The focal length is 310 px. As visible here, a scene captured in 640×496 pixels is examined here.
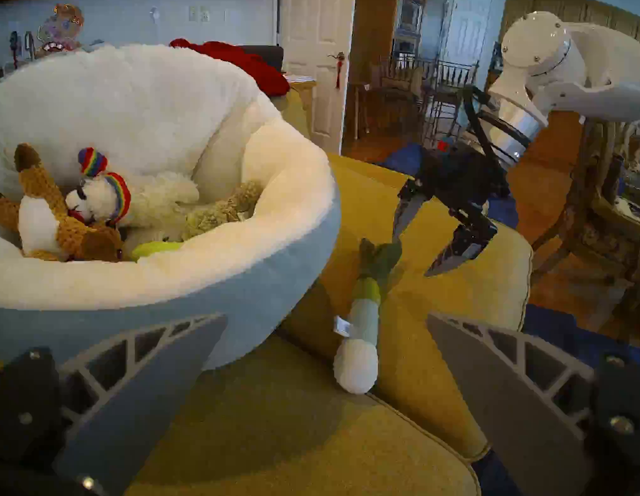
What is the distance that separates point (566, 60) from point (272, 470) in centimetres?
49.6

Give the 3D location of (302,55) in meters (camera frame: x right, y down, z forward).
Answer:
(-0.156, -1.696, 2.530)

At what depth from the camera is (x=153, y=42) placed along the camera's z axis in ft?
5.809

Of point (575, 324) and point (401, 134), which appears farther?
point (401, 134)

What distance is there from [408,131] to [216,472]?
13.529 feet

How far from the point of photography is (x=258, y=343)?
0.275 meters

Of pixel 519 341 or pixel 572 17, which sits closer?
pixel 519 341

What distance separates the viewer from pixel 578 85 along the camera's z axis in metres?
0.266

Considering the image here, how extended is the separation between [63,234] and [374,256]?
395mm

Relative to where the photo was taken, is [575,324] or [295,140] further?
[575,324]

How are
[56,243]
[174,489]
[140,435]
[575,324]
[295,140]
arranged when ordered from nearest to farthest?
[140,435]
[174,489]
[56,243]
[295,140]
[575,324]

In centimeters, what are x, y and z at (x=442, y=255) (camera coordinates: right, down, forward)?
(15.7, 1.0, 38.4)

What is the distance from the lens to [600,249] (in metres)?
1.128

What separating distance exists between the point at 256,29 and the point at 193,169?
2.583 metres

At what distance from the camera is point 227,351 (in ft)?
0.816

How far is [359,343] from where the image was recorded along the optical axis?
36.9 centimetres

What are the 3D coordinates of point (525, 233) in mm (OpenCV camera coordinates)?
(1466, -92, 2055)

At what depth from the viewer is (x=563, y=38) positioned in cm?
24.5

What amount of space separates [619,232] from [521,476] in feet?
5.042

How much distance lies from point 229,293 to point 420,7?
4486 mm

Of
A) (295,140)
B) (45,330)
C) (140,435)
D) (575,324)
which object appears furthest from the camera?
(575,324)

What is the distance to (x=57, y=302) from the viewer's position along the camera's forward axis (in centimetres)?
17.6

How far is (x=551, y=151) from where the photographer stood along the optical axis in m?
3.215
